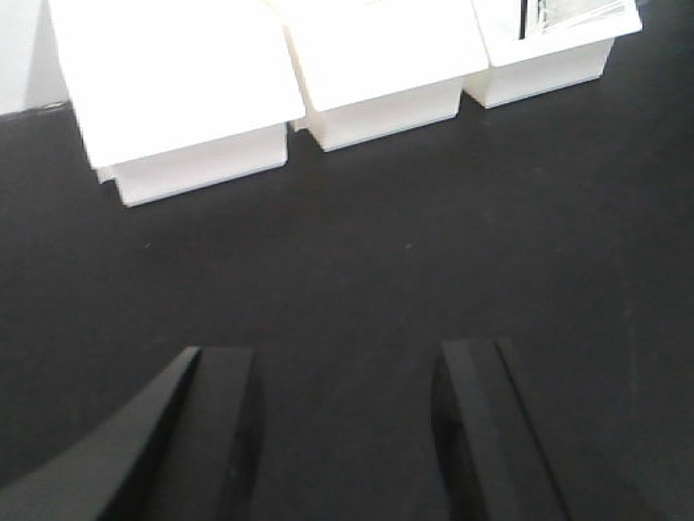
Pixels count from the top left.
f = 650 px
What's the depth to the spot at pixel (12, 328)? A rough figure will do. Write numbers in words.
forty-one centimetres
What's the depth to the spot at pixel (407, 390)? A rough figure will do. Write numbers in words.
thirty-six centimetres
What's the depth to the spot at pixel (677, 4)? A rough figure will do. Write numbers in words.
seventy-five centimetres
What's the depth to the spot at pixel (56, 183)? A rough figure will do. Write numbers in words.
fifty-two centimetres
